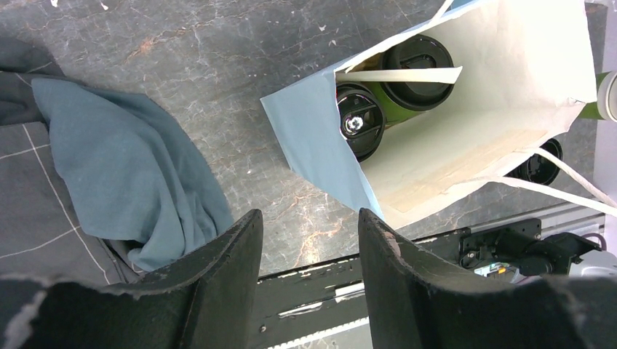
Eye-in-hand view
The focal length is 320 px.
Input: What's the approach distance from the fingertips to the blue-grey cloth at (134,170) in cm? No need to be exact. Format: JSON
Output: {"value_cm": 12}
Input: Sideways distance, fingertips to the blue-grey cloth at (134,170) in cm? No need to be exact. Format: JSON Positive means right.
Output: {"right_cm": -17}
